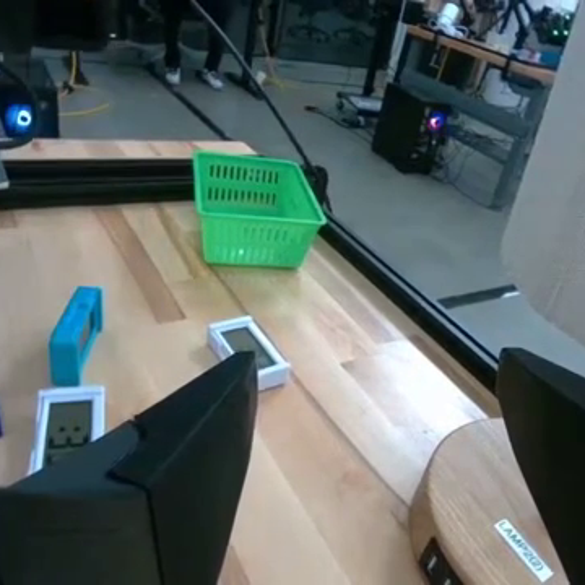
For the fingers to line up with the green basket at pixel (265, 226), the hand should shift 7.6 centimeters to the left.
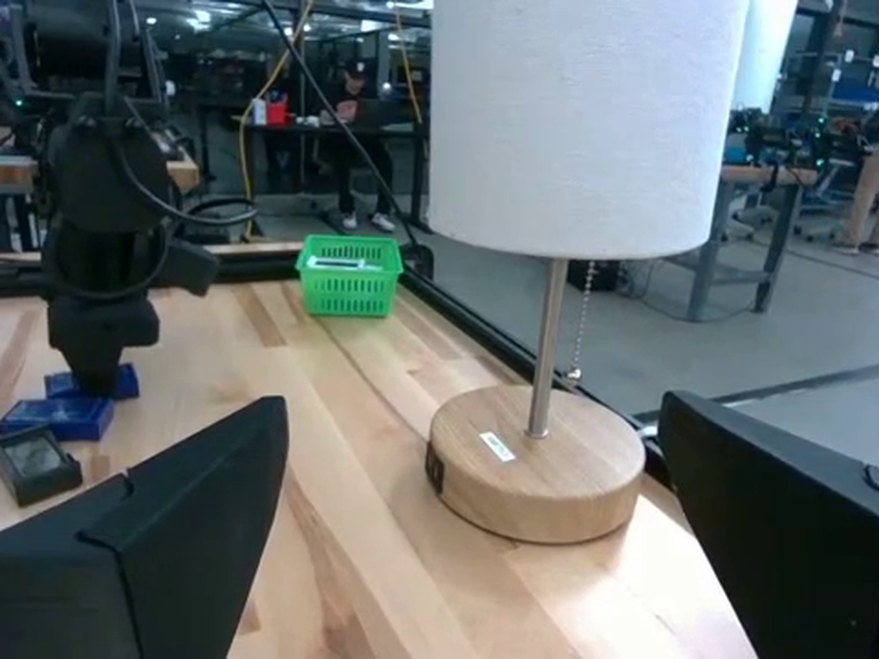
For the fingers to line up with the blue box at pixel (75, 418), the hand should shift 25.0 centimeters to the left.
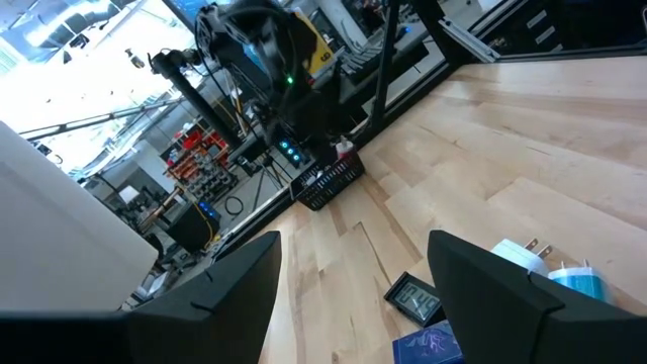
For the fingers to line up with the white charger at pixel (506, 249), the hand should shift 12.5 centimeters to the right.
